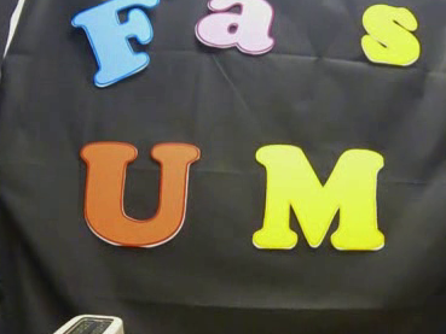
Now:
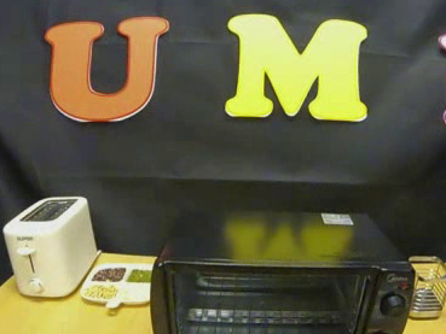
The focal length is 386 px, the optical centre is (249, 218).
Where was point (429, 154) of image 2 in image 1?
[440, 273]
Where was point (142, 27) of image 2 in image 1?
[174, 153]
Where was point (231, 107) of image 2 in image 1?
[258, 240]
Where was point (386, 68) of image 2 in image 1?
[401, 195]
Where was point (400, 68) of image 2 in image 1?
[415, 193]
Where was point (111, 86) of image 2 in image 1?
[144, 211]
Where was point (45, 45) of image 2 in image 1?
[80, 162]
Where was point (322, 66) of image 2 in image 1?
[342, 197]
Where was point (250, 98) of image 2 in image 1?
[276, 230]
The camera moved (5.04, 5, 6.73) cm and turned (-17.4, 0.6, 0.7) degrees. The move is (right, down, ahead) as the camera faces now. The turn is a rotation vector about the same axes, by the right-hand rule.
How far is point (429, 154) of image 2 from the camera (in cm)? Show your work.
Match in image 1: (440, 273)
Lens distortion: too large to triangulate
Estimated depth ~ 84.8 cm
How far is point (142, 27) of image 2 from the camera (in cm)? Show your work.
Match in image 1: (174, 153)
Lens distortion: too large to triangulate
Estimated depth ~ 75.6 cm
